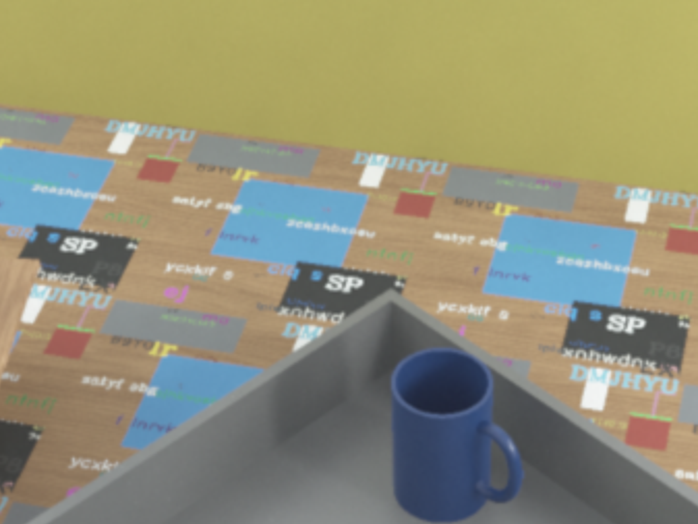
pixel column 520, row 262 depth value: 6 ft
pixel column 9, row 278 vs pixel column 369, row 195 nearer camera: Pixel column 9, row 278
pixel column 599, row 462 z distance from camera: 5 ft
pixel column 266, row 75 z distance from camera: 6 ft
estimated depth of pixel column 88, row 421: 5 ft
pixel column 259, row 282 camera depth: 6 ft
